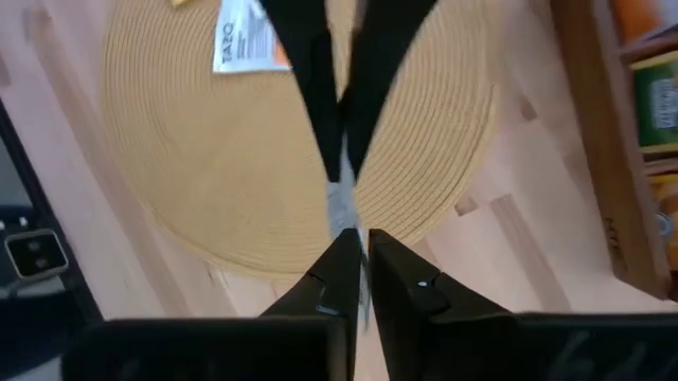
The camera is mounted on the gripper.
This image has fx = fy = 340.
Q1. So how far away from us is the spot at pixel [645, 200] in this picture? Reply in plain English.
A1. Somewhere near 21.2 cm.

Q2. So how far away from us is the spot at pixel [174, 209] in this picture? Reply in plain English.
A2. Somewhere near 32.7 cm.

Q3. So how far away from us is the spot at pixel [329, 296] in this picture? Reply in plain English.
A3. Somewhere near 6.5 cm.

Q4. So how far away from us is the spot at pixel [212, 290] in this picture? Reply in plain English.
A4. Somewhere near 32.5 cm.

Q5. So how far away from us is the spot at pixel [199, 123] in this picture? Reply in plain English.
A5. Somewhere near 31.7 cm.

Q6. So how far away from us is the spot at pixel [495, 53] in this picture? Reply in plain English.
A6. Somewhere near 26.7 cm.

